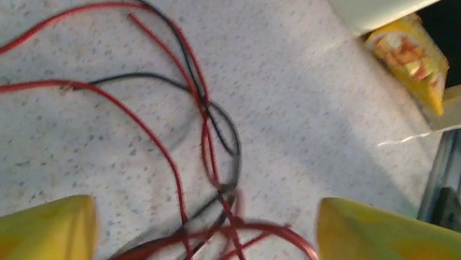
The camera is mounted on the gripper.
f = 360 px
Query: Robot, how far forward along the gripper's pointing direction is the yellow snack packet near (402, 44) from your fingertips (cm)?
Result: Something like 34.1 cm.
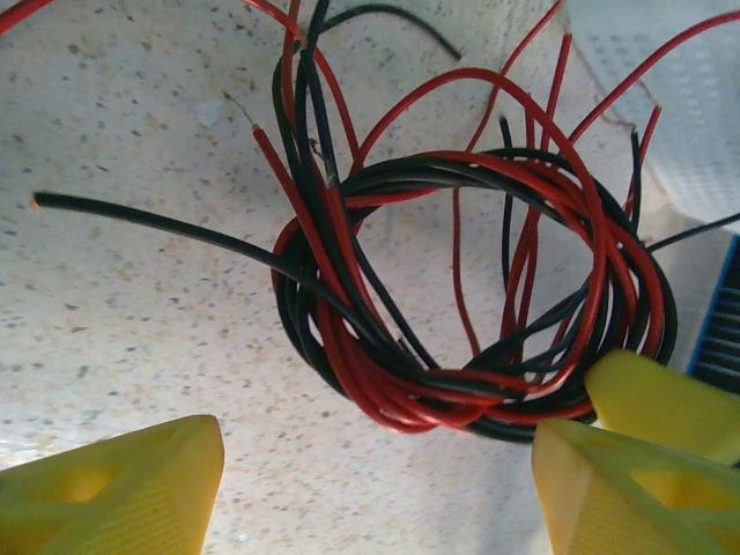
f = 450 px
Query: Robot, how far forward along the gripper's pointing direction is the white basket near (695, 83) from your fingertips (cm)?
Result: Something like 19.0 cm.
